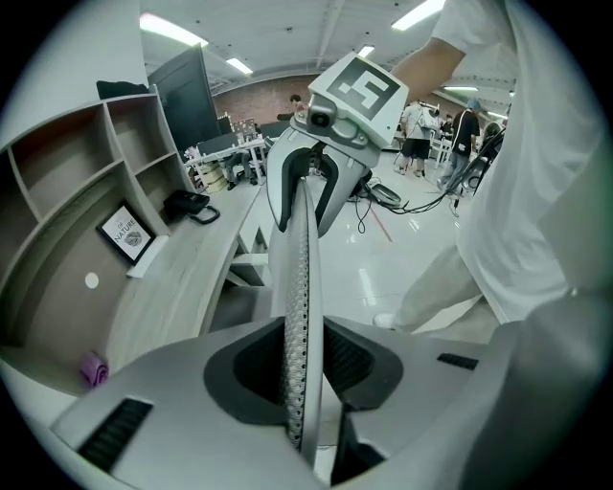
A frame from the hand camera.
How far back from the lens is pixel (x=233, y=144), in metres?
2.032 m

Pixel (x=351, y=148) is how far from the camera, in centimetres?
13.2 cm

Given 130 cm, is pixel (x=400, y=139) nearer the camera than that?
no

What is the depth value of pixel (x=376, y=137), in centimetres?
11.4 cm

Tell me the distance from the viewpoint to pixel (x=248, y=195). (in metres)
0.606 m

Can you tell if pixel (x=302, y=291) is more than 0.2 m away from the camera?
no

